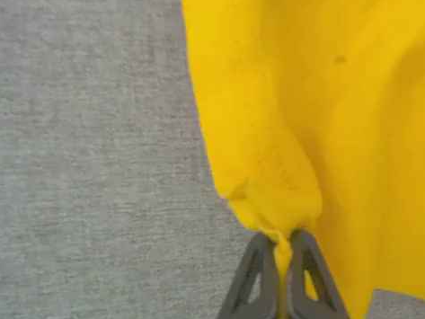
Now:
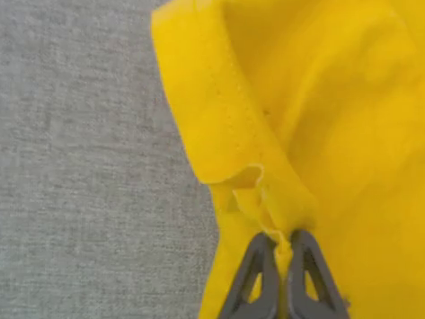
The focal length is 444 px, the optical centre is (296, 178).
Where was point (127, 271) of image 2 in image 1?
hidden
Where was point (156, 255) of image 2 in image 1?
hidden
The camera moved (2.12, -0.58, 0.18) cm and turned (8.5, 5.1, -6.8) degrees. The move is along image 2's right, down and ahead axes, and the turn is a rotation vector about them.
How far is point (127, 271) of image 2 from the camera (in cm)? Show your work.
In image 1: hidden, so can't triangulate
Estimated depth: about 12.7 cm
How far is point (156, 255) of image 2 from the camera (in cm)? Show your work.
In image 1: hidden, so can't triangulate
Estimated depth: about 13.0 cm
